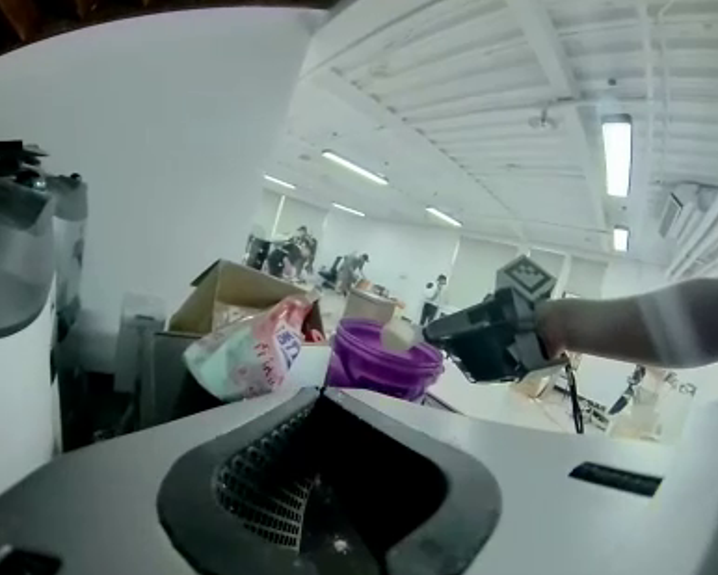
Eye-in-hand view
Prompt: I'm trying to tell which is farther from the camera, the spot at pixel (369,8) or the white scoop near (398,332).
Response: the spot at pixel (369,8)

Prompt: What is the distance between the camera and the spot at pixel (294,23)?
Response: 117.4 cm

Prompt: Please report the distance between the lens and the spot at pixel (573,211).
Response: 338.3 cm

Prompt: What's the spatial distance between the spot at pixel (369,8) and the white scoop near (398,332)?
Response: 162.7 cm

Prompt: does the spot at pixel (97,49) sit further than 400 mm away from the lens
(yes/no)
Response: yes

